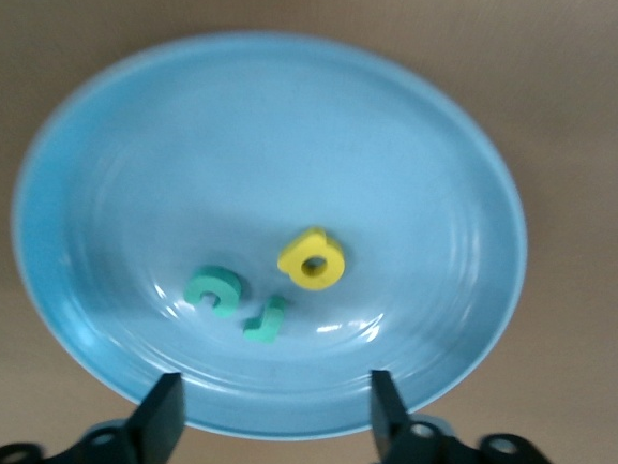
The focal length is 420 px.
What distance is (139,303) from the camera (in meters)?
0.196

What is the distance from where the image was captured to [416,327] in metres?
0.200

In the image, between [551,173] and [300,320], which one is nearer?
[551,173]

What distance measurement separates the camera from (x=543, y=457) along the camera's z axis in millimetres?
99

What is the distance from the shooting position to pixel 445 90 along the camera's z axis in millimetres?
150

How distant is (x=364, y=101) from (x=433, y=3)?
0.037 metres

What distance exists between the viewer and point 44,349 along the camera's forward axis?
22.5 centimetres

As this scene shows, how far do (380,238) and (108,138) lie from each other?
114 millimetres

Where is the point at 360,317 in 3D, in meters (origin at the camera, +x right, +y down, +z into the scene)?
(0.025, 0.042, 0.203)

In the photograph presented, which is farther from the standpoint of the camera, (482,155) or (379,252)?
(379,252)

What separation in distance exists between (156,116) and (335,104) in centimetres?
6.4

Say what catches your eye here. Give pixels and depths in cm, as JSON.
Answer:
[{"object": "blue plate", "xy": [152, 143], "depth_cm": 15.5}]

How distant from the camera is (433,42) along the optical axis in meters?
0.141

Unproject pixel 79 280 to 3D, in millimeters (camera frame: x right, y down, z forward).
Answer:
(-101, 21, 180)

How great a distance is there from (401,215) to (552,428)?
19.2cm

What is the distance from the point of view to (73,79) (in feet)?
0.487

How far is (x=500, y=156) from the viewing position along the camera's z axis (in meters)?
0.163

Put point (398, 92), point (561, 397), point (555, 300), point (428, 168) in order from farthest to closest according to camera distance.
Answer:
1. point (561, 397)
2. point (555, 300)
3. point (428, 168)
4. point (398, 92)
